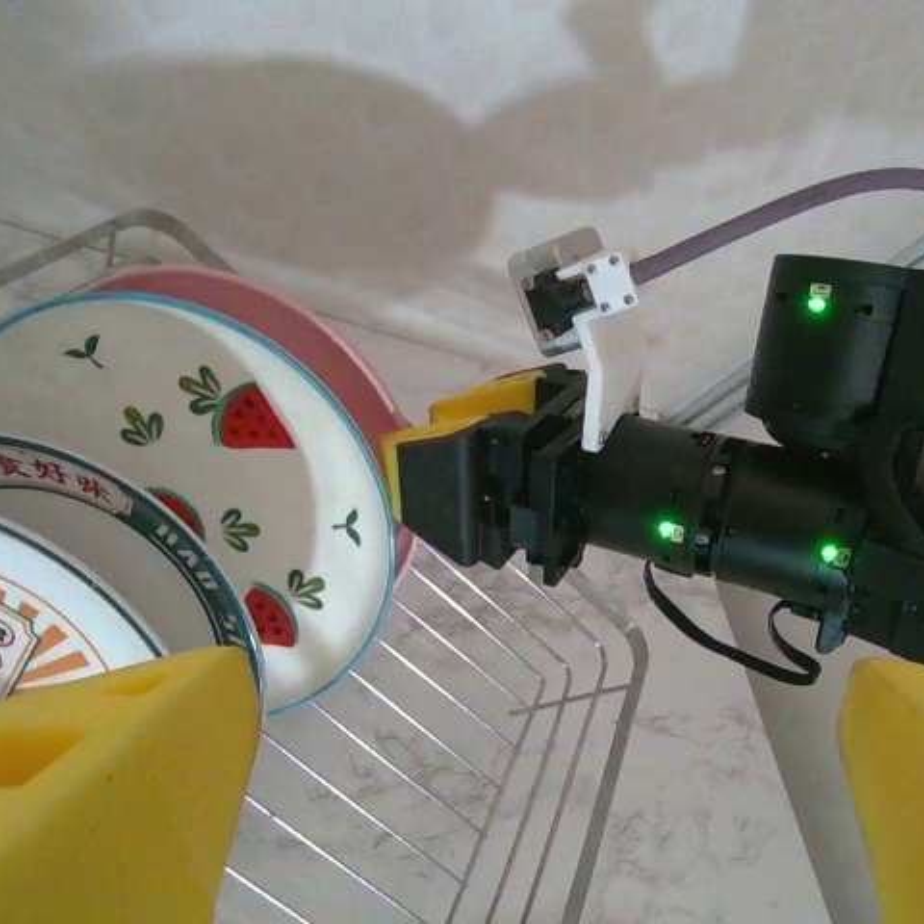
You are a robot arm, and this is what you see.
The fruit plate at x=154, y=385 sits 279 millimetres from the gripper's fingertips.
Using the gripper's own axes, the move from the fingertips to the rack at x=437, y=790 is 71 millimetres left, 336 millimetres down and 234 millimetres forward.
